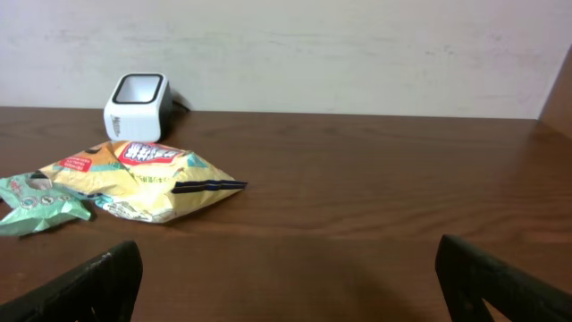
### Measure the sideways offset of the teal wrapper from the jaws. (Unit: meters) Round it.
I'd say 0.26 metres left.

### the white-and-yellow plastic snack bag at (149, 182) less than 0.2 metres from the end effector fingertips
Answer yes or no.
no

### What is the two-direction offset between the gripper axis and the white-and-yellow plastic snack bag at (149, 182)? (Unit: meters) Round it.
You'd move 0.15 metres left and 0.09 metres down.

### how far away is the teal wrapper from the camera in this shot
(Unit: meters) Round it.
Roughly 0.31 metres from the viewpoint.

